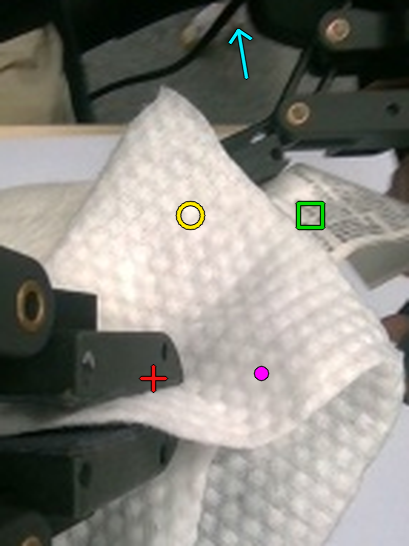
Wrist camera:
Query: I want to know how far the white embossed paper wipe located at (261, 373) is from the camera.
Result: 108 millimetres.
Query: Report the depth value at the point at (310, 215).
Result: 173 millimetres.
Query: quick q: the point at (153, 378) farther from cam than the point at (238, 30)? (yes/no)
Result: No.
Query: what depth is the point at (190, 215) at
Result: 135 millimetres.
